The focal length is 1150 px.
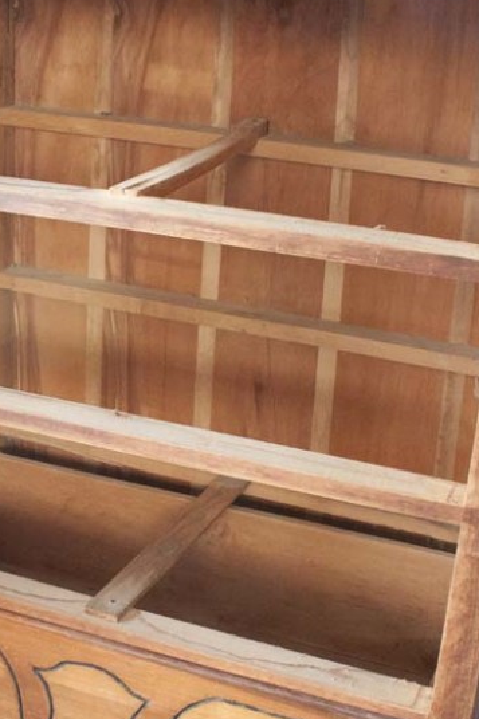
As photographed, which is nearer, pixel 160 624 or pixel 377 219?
pixel 160 624

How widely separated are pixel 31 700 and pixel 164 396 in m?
0.63

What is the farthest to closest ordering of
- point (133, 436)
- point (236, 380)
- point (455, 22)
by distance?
1. point (236, 380)
2. point (455, 22)
3. point (133, 436)

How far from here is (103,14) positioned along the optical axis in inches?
71.6

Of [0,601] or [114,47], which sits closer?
[0,601]

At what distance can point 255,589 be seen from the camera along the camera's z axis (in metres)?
1.99

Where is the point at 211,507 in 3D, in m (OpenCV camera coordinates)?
(-0.05, 0.24, 1.85)

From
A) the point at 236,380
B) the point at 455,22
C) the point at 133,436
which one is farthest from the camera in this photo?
the point at 236,380

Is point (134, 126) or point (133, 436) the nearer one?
point (133, 436)

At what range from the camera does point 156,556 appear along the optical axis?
166 cm

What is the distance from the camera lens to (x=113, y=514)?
6.77 feet

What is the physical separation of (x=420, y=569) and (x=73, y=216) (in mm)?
910

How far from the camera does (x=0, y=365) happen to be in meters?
2.07

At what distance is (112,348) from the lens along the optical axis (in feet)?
6.63

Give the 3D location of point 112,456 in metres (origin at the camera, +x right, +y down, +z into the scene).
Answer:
(-0.23, 0.18, 2.08)

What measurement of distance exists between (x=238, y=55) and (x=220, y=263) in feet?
1.09

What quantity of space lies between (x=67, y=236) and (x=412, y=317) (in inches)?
23.9

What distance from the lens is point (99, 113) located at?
187 cm

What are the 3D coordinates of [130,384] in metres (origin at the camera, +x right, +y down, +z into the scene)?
(-0.19, 0.04, 2.03)

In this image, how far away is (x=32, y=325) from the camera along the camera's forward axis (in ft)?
6.73

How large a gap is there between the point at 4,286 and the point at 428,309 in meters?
0.73

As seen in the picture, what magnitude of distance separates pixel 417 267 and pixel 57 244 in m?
0.94

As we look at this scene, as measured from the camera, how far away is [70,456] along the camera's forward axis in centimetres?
213
